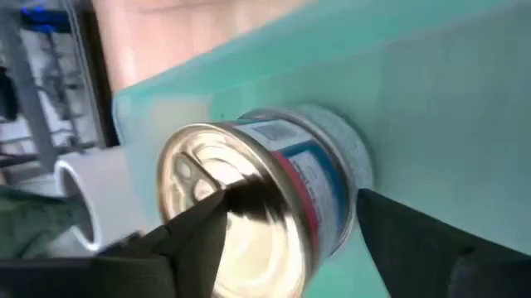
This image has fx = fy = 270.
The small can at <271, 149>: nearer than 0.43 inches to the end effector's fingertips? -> nope
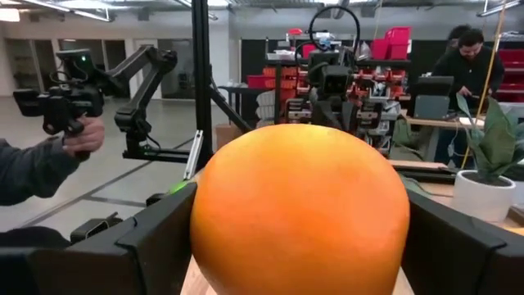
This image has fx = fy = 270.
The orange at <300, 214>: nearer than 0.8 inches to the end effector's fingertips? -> nope
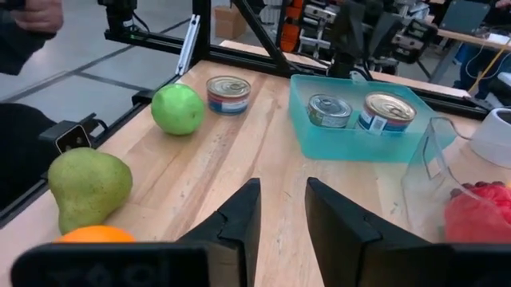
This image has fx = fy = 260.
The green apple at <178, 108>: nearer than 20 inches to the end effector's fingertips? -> yep
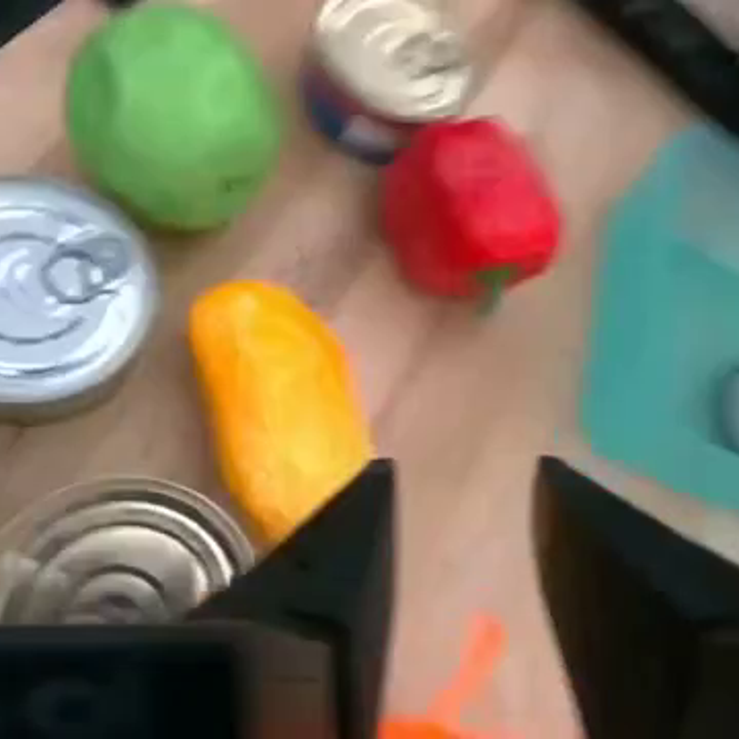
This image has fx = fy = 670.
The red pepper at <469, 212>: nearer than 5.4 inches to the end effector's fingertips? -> nope
